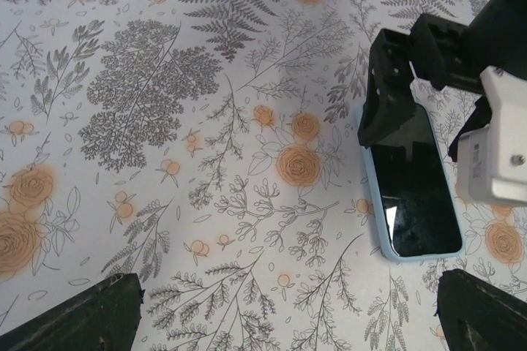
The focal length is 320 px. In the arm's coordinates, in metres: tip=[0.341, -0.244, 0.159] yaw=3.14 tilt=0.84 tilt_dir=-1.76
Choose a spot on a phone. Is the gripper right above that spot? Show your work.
Phone: at (418, 198)
Where the gripper would land: (248, 297)
Offset right in the image ≈ 0.145 m
Offset up in the image ≈ 0.079 m
Image right, in the arm's axes = (cos(yaw), sin(yaw)) = (cos(3.14), sin(3.14)) = (-1.000, 0.002)
Image up, in the arm's axes = (-sin(yaw), cos(yaw)) = (-0.002, -1.000)
Move = offset right × image right + offset up × image up = 0.145 × (-1.000, 0.002) + 0.079 × (-0.002, -1.000) = (-0.145, -0.079) m
Target = tip + move = (0.341, -0.244) + (-0.145, -0.079) = (0.196, -0.323) m
Length of the move = √((-0.145)² + (-0.079)²) = 0.165 m
Lined up (within 0.02 m)? 0.165 ≥ 0.02, so no
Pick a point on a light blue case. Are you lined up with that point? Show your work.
Light blue case: at (375, 205)
Where the gripper would land: (248, 297)
Offset right in the image ≈ 0.105 m
Offset up in the image ≈ 0.073 m
Image right, in the arm's axes = (cos(yaw), sin(yaw)) = (cos(3.14), sin(3.14)) = (-1.000, 0.002)
Image up, in the arm's axes = (-sin(yaw), cos(yaw)) = (-0.002, -1.000)
Move = offset right × image right + offset up × image up = 0.105 × (-1.000, 0.002) + 0.073 × (-0.002, -1.000) = (-0.105, -0.073) m
Target = tip + move = (0.341, -0.244) + (-0.105, -0.073) = (0.236, -0.317) m
Length of the move = √((-0.105)² + (-0.073)²) = 0.128 m
Lined up (within 0.02 m)? 0.128 ≥ 0.02, so no
